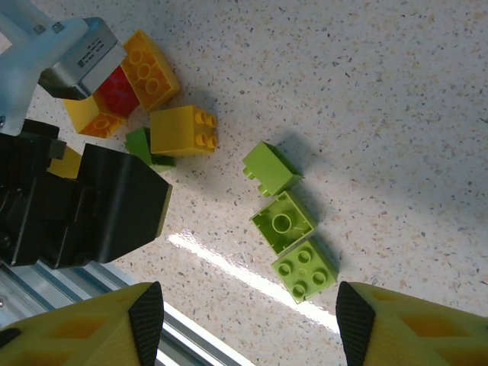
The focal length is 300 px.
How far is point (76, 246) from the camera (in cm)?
14.8
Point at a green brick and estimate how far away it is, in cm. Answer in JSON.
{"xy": [306, 271], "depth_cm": 19.4}
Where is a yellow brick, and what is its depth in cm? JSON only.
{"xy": [184, 130], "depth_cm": 21.5}
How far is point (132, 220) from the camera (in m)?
0.16
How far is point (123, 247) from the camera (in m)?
0.16
